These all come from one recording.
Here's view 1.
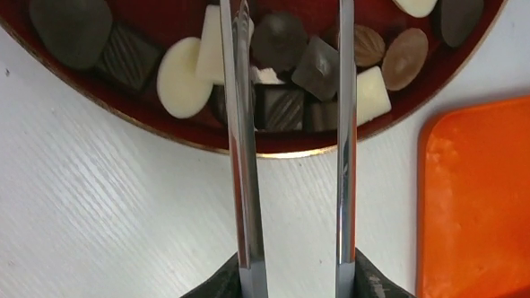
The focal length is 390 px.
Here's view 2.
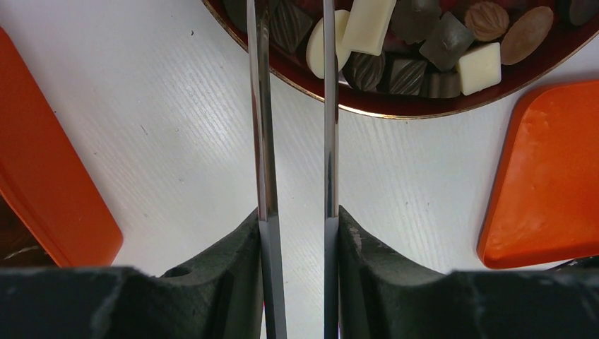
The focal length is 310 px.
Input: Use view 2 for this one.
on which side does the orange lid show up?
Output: Right
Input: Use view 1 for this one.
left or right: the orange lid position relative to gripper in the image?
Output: Right
